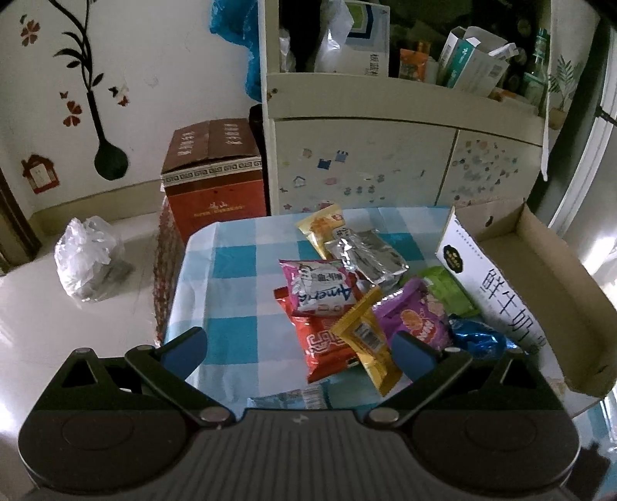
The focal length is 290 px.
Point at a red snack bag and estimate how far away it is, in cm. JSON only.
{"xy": [328, 355], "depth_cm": 24.1}
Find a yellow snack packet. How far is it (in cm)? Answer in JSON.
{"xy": [320, 225], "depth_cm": 36.1}
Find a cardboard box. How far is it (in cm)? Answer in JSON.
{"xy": [467, 68], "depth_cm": 26.7}
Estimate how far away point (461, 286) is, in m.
0.32
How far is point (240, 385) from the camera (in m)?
0.25
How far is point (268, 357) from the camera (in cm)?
26.7
